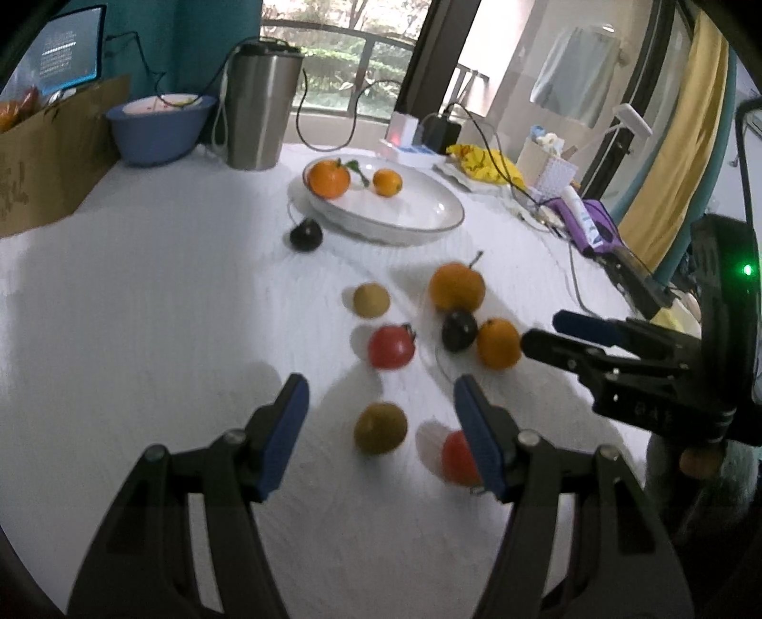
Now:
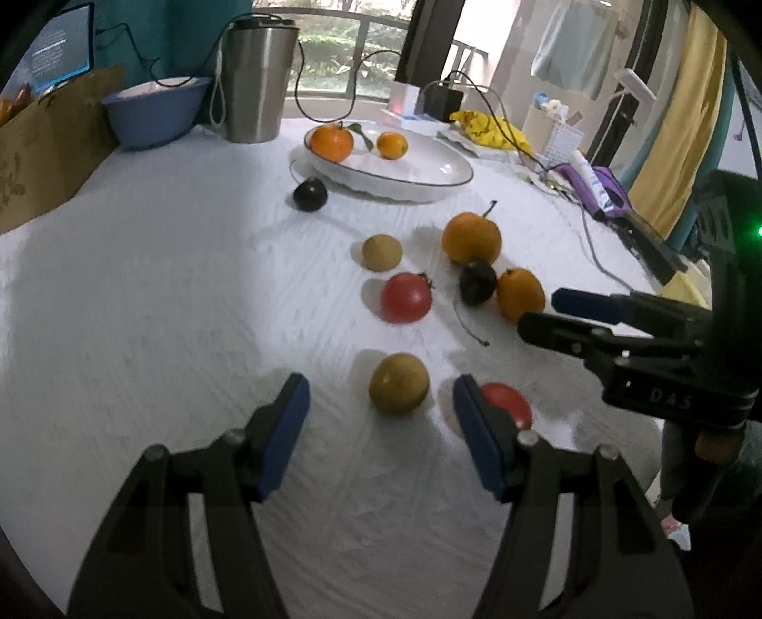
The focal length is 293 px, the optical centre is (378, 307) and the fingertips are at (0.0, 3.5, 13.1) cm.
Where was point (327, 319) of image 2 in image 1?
[319, 363]
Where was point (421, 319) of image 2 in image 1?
[404, 367]
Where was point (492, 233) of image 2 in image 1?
[476, 283]
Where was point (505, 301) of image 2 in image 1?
[484, 348]
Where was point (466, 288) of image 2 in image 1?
[449, 337]
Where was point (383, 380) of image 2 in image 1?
[367, 423]
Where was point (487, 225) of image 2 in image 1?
[472, 277]
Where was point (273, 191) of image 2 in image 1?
[271, 227]
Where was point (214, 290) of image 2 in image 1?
[214, 328]
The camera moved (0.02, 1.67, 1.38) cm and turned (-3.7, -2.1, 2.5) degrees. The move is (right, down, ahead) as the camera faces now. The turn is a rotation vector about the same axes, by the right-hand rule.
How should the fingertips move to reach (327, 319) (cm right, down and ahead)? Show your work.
Same point in image 1: (319, 363)
Lens distortion: small
Corrected for the turn = (319, 363) rotated by (3.7, 2.1, -2.5) degrees = (333, 346)
Disparity in y = 346 - 319 = 27 px
Pixels from centre = 346 - 307 = 39 px
Depth = (focal length · move down - pixels from centre · move ahead) / disparity = (293 · 1.67 - 39 · 1.38) / 27 = (489.31 - 53.82) / 27 = 435.49 / 27 = 16.1 cm
Right of the camera = (x - centre x) · depth / focal length = (327 - 378) · 16.1 / 293 = -2.8 cm
Down from the camera = (y - centre y) · depth / focal length = (319 - 307) · 16.1 / 293 = 0.7 cm
From the fingertips = (right, down, depth) - fingertips = (-2.8, 0.7, 16.1) - (0.0, 3.5, 13.1) = (-2.8, -2.8, 3.0) cm
Would closing now pinch that exact spot? no
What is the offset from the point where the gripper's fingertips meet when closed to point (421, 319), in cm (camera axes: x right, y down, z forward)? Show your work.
Same point in image 1: (404, 367)
Lens distortion: small
Corrected for the turn = (404, 367) rotated by (3.7, 2.1, -2.5) degrees = (417, 346)
Disparity in y = 346 - 319 = 27 px
Pixels from centre = 346 - 307 = 39 px
Depth = (focal length · move down - pixels from centre · move ahead) / disparity = (293 · 1.67 - 39 · 1.38) / 27 = (489.31 - 53.82) / 27 = 435.49 / 27 = 16.1 cm
Right of the camera = (x - centre x) · depth / focal length = (421 - 378) · 16.1 / 293 = 2.4 cm
Down from the camera = (y - centre y) · depth / focal length = (319 - 307) · 16.1 / 293 = 0.7 cm
From the fingertips = (right, down, depth) - fingertips = (2.4, 0.7, 16.1) - (0.0, 3.5, 13.1) = (2.4, -2.8, 3.0) cm
Would closing now pinch that exact spot? no
